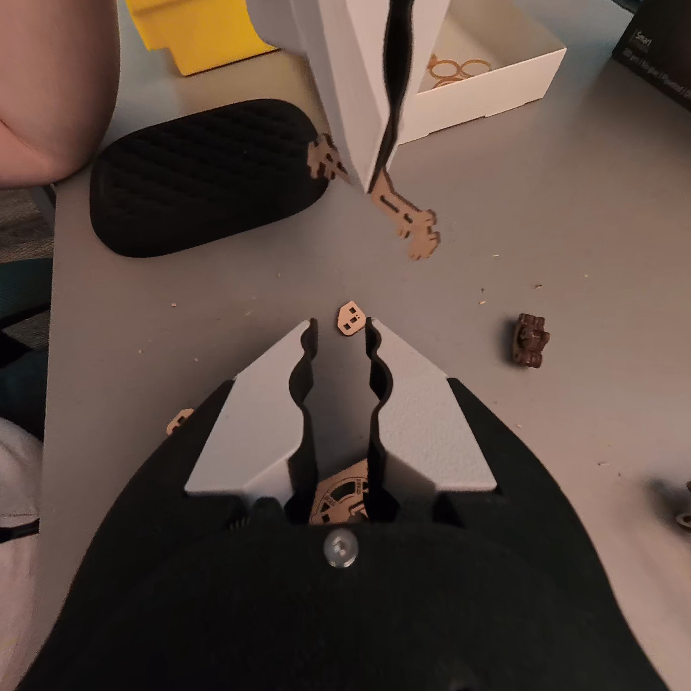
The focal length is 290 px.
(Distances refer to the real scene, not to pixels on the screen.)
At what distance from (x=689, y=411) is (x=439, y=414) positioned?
17.5cm

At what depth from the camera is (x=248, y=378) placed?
0.312ft

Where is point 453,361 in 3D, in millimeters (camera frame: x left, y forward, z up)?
(-64, 173, -10)

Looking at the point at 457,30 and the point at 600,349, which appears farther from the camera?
the point at 457,30

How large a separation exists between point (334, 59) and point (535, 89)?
266mm

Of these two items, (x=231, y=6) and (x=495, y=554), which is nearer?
(x=495, y=554)

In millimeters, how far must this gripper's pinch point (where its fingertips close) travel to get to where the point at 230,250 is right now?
118

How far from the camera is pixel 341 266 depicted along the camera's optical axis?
7.99 inches

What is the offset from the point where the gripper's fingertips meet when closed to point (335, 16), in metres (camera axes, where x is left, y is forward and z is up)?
(0.001, -0.078, 0.072)

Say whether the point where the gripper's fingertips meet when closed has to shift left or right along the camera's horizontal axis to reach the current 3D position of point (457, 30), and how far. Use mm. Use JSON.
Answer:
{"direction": "right", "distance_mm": 117}

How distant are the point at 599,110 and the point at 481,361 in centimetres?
25.8

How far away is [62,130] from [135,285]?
0.455 ft

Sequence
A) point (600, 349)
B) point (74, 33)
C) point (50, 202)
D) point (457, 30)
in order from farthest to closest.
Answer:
point (50, 202) → point (457, 30) → point (74, 33) → point (600, 349)

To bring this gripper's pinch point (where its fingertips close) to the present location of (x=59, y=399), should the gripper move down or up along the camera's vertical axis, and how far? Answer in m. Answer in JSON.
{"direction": "down", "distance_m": 0.047}

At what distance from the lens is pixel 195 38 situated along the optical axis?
27.6cm

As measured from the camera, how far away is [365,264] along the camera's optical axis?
203 millimetres

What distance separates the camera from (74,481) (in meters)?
0.160

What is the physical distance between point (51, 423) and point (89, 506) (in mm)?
58

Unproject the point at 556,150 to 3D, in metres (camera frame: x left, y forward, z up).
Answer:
(-0.169, 0.232, 0.156)

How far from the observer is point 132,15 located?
249mm

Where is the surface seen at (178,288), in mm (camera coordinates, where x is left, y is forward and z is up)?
(117, 204, 40)

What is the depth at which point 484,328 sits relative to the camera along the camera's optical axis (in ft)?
0.589

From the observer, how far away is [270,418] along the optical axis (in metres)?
0.080

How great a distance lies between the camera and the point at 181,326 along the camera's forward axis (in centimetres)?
19.3

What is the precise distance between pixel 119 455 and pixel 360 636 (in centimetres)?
18.0

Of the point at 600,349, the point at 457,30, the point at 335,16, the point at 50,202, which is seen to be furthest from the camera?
the point at 50,202
